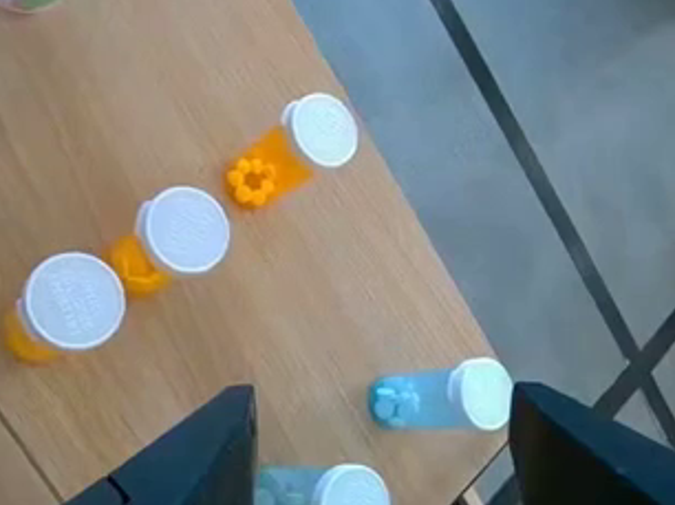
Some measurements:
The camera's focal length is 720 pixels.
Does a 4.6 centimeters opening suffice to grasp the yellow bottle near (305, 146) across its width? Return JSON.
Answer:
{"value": true}
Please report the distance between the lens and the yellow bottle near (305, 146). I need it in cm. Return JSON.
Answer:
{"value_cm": 23.7}
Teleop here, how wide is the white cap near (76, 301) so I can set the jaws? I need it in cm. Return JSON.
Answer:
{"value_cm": 2.5}
